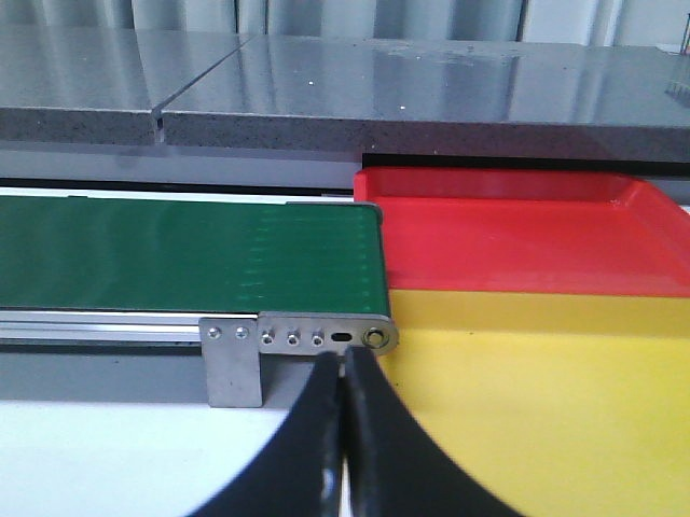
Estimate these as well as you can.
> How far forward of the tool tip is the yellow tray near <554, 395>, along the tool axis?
19.2 centimeters
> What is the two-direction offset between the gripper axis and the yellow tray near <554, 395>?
right by 13.3 centimeters / down by 14.1 centimeters
